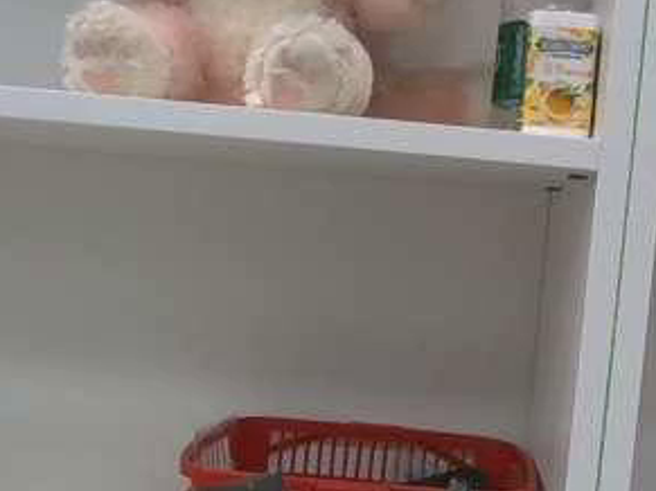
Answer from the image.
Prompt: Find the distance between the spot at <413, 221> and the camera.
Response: 0.742m

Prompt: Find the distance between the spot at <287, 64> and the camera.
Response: 0.530m

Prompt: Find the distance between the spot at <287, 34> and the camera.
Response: 0.531m

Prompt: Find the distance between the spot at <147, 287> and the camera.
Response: 0.773m

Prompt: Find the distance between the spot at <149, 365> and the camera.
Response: 0.773m

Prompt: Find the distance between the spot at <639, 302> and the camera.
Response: 0.490m

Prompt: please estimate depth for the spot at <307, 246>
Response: 0.754m

